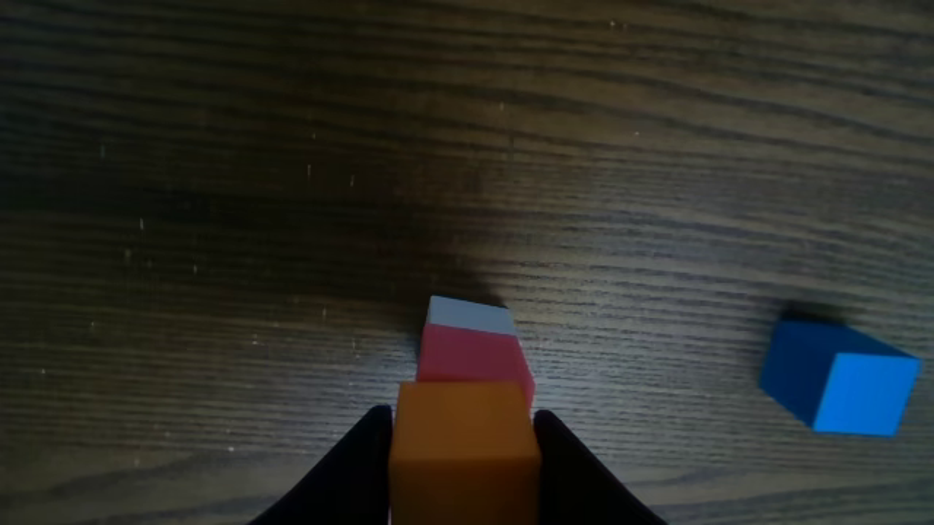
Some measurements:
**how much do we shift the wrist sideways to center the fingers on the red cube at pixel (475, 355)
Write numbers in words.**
Three millimetres right

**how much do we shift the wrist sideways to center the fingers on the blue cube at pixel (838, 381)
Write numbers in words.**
One hundred eight millimetres right

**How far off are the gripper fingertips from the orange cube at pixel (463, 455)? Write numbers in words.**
Fifteen millimetres

